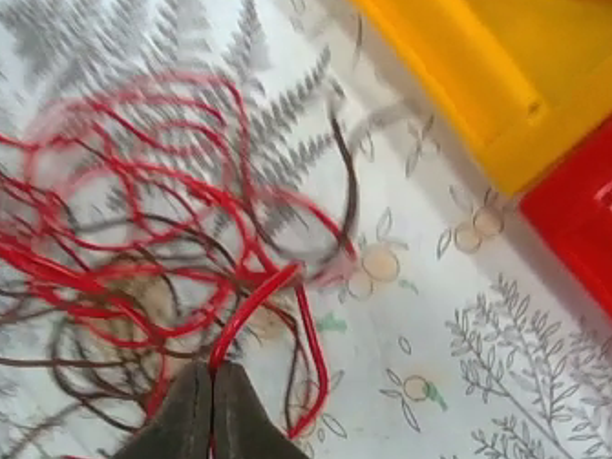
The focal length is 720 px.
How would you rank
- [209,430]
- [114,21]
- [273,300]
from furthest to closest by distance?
[114,21] → [273,300] → [209,430]

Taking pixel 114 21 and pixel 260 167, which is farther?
pixel 114 21

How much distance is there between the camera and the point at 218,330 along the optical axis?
10.13 inches

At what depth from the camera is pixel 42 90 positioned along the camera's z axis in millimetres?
286

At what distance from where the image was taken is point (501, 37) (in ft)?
0.806

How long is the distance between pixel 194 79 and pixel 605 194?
0.490 feet

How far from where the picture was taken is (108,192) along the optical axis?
10.78 inches

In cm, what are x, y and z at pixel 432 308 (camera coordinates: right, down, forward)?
(4.1, 2.6, 24.3)

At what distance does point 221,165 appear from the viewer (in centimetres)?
26.5

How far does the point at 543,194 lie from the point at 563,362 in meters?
0.060

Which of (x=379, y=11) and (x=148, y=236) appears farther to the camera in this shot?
(x=148, y=236)

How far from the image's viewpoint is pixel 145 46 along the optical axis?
0.278 m

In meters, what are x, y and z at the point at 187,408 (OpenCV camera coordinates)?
(-0.019, 0.028, 0.110)

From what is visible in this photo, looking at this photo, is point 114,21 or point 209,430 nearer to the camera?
point 209,430

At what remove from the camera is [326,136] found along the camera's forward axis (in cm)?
25.8

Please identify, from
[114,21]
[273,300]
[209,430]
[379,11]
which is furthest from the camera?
[114,21]

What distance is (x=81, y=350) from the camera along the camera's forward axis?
0.880 ft

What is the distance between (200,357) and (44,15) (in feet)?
0.506

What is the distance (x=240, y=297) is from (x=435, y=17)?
11.2cm

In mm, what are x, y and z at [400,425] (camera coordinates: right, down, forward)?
(31, 65, 240)

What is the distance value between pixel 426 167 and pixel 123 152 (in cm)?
11.4

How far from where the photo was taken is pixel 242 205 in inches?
10.29

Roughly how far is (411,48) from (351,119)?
0.042m
